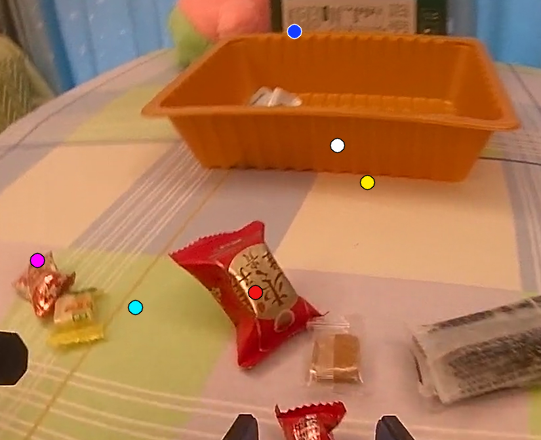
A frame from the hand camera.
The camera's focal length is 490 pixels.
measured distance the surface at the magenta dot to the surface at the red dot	18.5 cm
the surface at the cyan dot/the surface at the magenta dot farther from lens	The surface at the magenta dot
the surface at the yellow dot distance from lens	36.1 cm
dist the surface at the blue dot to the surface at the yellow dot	22.9 cm
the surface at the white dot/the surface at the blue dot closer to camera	The surface at the white dot
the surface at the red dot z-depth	22.0 cm
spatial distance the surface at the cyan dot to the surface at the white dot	18.3 cm
